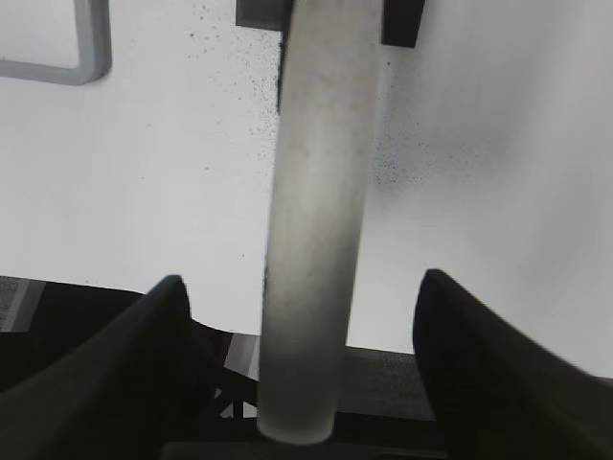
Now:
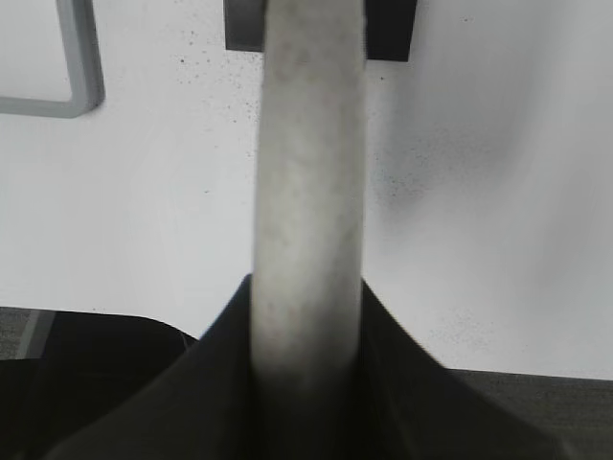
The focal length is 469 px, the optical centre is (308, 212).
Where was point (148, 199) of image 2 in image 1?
[149, 172]
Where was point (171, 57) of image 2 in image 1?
[181, 30]
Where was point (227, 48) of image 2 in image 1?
[237, 24]
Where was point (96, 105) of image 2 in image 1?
[102, 75]
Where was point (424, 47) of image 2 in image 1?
[432, 35]
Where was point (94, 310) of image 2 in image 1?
[88, 281]
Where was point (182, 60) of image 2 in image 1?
[191, 34]
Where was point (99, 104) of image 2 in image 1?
[105, 74]
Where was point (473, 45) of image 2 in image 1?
[480, 36]
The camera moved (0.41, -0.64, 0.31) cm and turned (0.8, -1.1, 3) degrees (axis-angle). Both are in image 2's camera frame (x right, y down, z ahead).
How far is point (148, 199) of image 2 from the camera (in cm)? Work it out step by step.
Same point in image 1: (149, 172)
Lens distortion: small
Corrected for the turn = (149, 172) rotated by (-0.8, 1.1, -3) degrees = (157, 187)
Disparity in y = 187 − 199 = -12 px
Pixels from centre = 187 − 212 = -25 px
Depth = (focal length × move down − pixels from centre × move ahead) / disparity = (469 × (-0.64) − (-25) × 0.31) / (-12) = (-300.16 − (-7.75)) / (-12) = -292.41 / (-12) = 24.4 cm
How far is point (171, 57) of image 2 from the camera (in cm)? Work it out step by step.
Same point in image 1: (181, 30)
Lens distortion: small
Corrected for the turn = (181, 30) rotated by (-0.8, 1.1, -3) degrees = (182, 45)
Disparity in y = 45 − 57 = -12 px
Pixels from centre = 45 − 212 = -167 px
Depth = (focal length × move down − pixels from centre × move ahead) / disparity = (469 × (-0.64) − (-167) × 0.31) / (-12) = (-300.16 − (-51.77)) / (-12) = -248.39 / (-12) = 20.7 cm
